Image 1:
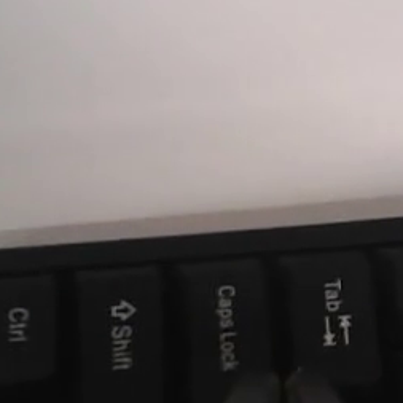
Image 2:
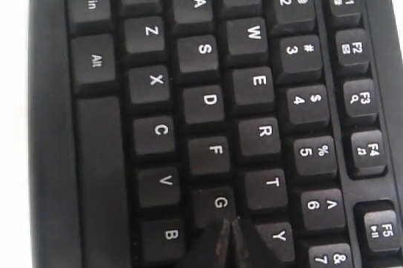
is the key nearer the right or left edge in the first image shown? right
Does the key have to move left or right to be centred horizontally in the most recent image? right
